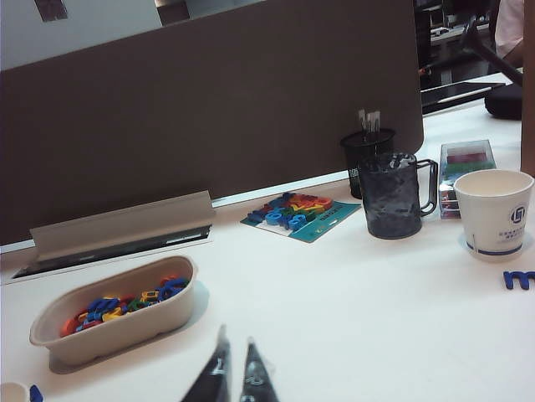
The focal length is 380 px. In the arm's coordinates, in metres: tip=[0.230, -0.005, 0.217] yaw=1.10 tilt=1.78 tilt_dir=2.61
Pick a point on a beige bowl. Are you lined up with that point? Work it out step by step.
Beige bowl: at (109, 337)
Where the gripper would land if it went straight down: below the image
Offset right in the image ~ -0.215 m
Offset up in the image ~ 0.261 m
Image right, in the arm's axes = (cos(yaw), sin(yaw)) = (cos(1.10), sin(1.10)) = (0.454, 0.891)
Image up, in the arm's axes = (-sin(yaw), cos(yaw)) = (-0.891, 0.454)
Move = offset right * image right + offset up * image up = -0.215 * (0.454, 0.891) + 0.261 * (-0.891, 0.454) = (-0.330, -0.073) m
Goal = tip + move = (0.230, -0.005) + (-0.330, -0.073) = (-0.100, -0.078) m
Distance to move = sqrt((-0.330)**2 + (-0.073)**2) = 0.338 m
Lined up (within 0.02 m)? 0.338 >= 0.02, so no
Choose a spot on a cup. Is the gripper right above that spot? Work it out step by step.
Cup: at (387, 175)
Where the gripper would land if it went straight down: below the image
Offset right in the image ~ 0.130 m
Offset up in the image ~ 0.388 m
Image right, in the arm's axes = (cos(yaw), sin(yaw)) = (cos(1.10), sin(1.10)) = (0.454, 0.891)
Image up, in the arm's axes = (-sin(yaw), cos(yaw)) = (-0.891, 0.454)
Move = offset right * image right + offset up * image up = 0.130 * (0.454, 0.891) + 0.388 * (-0.891, 0.454) = (-0.287, 0.292) m
Goal = tip + move = (0.230, -0.005) + (-0.287, 0.292) = (-0.057, 0.287) m
Distance to move = sqrt((-0.287)**2 + 0.292**2) = 0.409 m
Lined up (within 0.02 m)? 0.409 >= 0.02, so no
